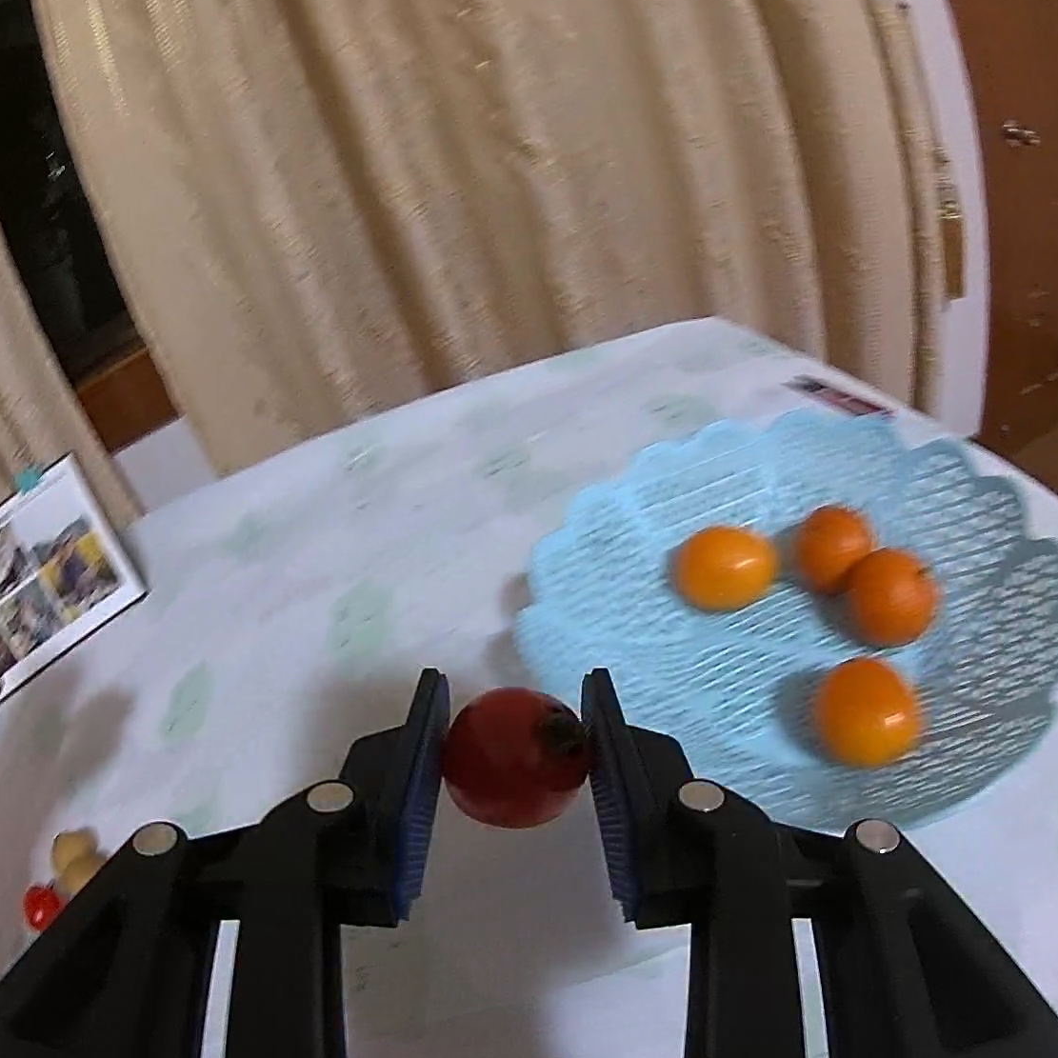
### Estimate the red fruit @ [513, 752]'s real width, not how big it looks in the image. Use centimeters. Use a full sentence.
The span of the red fruit @ [513, 752] from edge to edge is 2.7 centimeters.

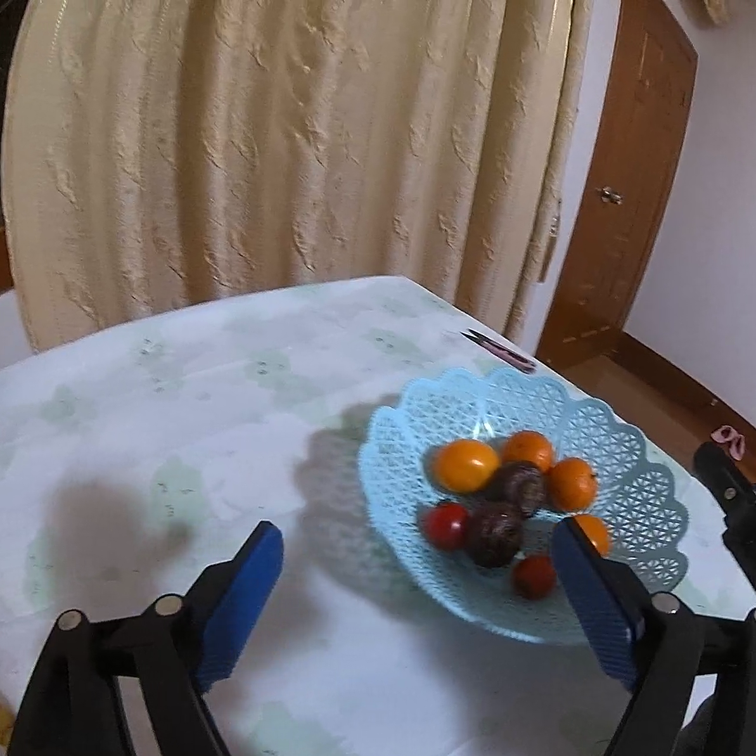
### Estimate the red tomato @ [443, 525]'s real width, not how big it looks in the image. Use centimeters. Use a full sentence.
The span of the red tomato @ [443, 525] from edge to edge is 2.6 centimeters.

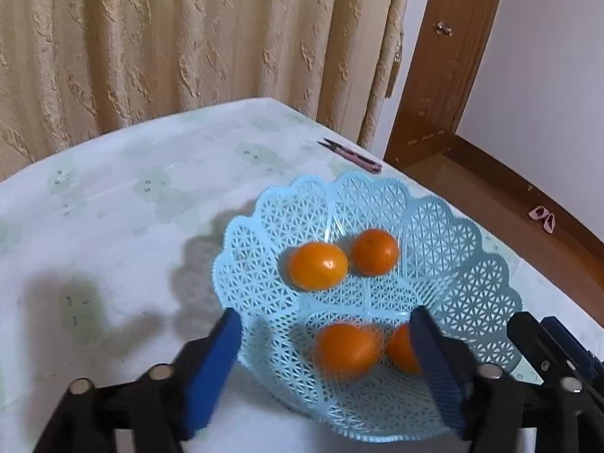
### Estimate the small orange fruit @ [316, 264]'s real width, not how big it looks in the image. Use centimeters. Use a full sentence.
The span of the small orange fruit @ [316, 264] from edge to edge is 4.4 centimeters.

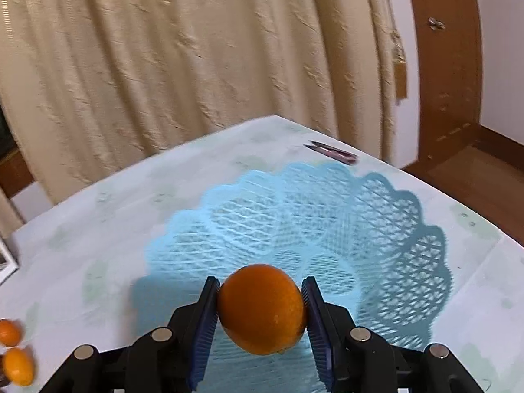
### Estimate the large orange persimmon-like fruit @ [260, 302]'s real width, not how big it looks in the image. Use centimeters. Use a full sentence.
The span of the large orange persimmon-like fruit @ [260, 302] from edge to edge is 3.5 centimeters.

